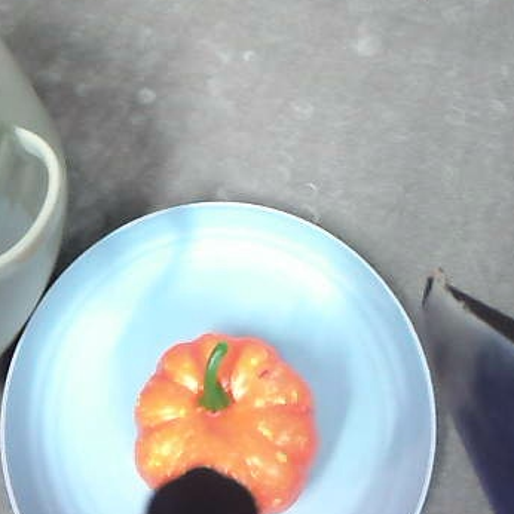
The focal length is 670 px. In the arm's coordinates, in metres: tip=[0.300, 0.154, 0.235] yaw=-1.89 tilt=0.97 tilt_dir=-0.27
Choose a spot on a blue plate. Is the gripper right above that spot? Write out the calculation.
Blue plate: pixel (184, 272)
Going straight down, the gripper lands at: (220, 460)
Offset right in the picture ≈ -0.018 m
Offset up in the picture ≈ 0.103 m
Picture right, in the arm's axes = (cos(yaw), sin(yaw)) = (cos(-1.89), sin(-1.89)) = (-0.314, -0.949)
Picture up, in the arm's axes = (-sin(yaw), cos(yaw)) = (0.949, -0.314)
Move = offset right · picture right + offset up · picture up = -0.018 · (-0.314, -0.949) + 0.103 · (0.949, -0.314) = (0.103, -0.015) m
Goal = tip + move = (0.300, 0.154) + (0.103, -0.015) = (0.403, 0.139) m
Length of the move = √(0.103² + (-0.015)²) = 0.104 m
Lined up (within 0.02 m)? 0.104 ≥ 0.02, so no
